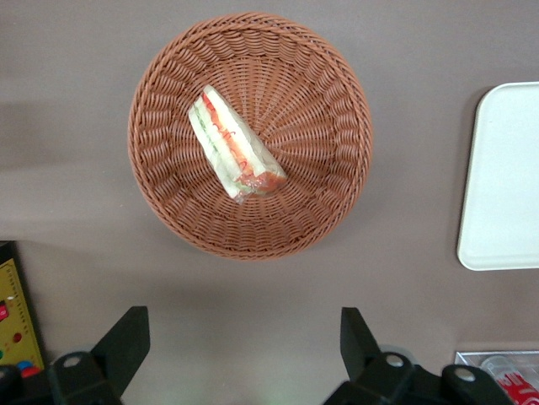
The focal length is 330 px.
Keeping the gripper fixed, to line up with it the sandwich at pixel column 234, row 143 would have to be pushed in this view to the right.
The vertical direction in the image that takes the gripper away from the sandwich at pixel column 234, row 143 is down.
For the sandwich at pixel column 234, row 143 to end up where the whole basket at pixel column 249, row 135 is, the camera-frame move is 1.6 cm right, 1.0 cm up and 0.3 cm forward.
